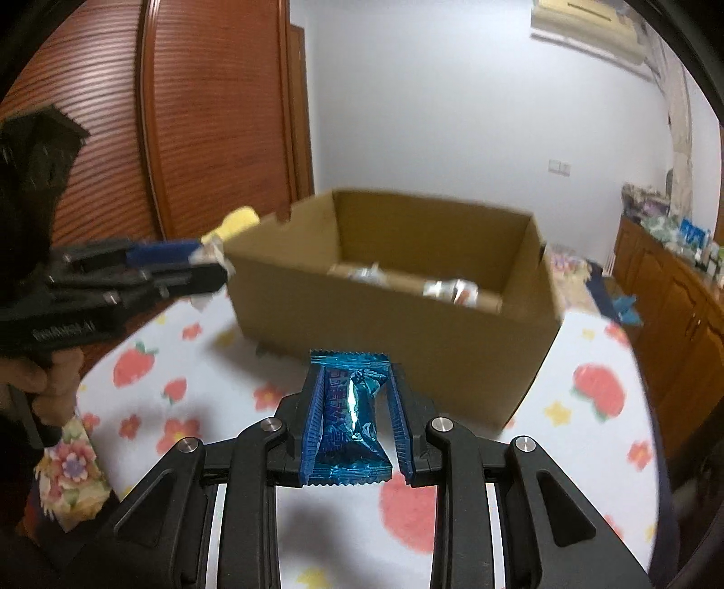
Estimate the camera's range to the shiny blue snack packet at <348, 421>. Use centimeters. 9.8 centimeters
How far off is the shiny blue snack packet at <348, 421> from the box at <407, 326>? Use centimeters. 9.5 centimeters
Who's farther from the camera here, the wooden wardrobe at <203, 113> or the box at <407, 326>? the wooden wardrobe
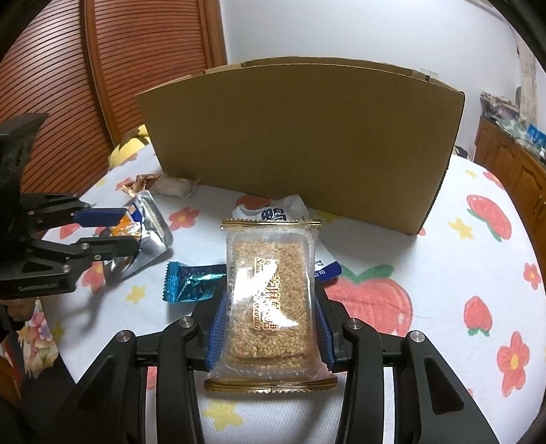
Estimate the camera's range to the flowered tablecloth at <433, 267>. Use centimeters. 13.1 centimeters
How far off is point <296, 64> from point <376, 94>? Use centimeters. 5.0 centimeters
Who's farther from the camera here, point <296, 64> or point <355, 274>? point <355, 274>
